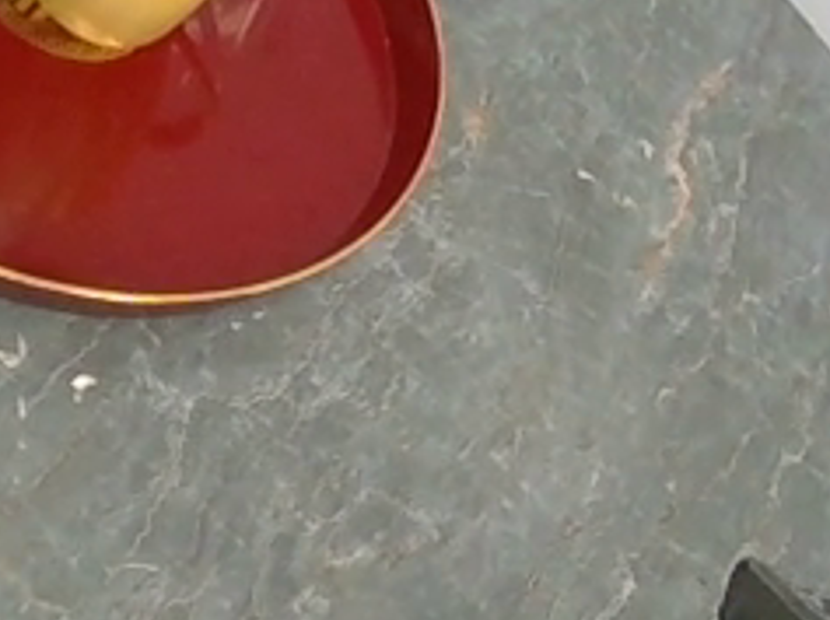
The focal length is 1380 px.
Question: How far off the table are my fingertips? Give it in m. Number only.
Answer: 0.264

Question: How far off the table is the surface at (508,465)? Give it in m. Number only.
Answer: 0.000

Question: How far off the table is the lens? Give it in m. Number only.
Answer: 0.390

